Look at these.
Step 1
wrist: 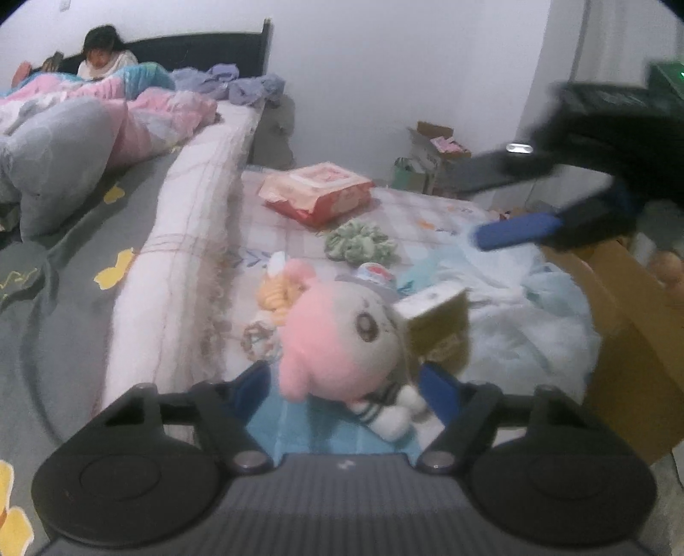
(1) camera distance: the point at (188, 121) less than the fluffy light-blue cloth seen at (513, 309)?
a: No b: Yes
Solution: a
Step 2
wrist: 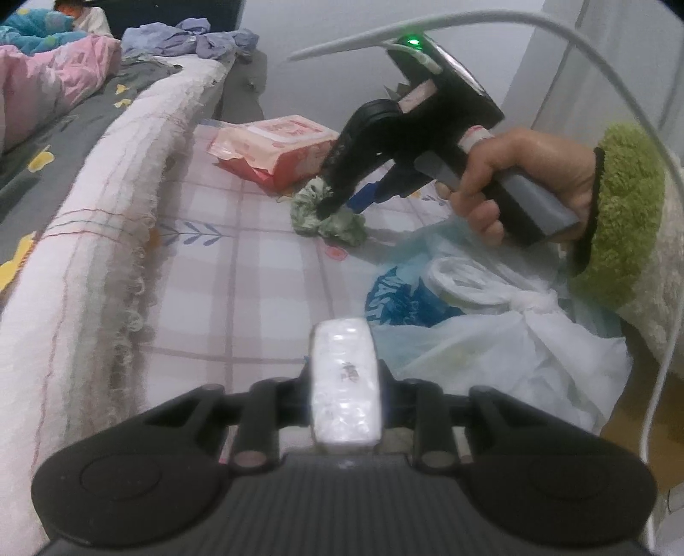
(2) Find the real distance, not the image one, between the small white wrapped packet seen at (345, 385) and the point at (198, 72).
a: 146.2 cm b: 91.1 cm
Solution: b
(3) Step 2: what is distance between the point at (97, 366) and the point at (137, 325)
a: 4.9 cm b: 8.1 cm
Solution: a
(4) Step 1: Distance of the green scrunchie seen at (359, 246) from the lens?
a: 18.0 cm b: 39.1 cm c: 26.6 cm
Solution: b
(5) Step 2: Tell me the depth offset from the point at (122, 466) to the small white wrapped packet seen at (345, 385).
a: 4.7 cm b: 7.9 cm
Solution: a
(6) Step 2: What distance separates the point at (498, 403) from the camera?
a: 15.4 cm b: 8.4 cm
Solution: b
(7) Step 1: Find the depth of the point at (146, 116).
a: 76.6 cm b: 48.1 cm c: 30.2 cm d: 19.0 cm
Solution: b
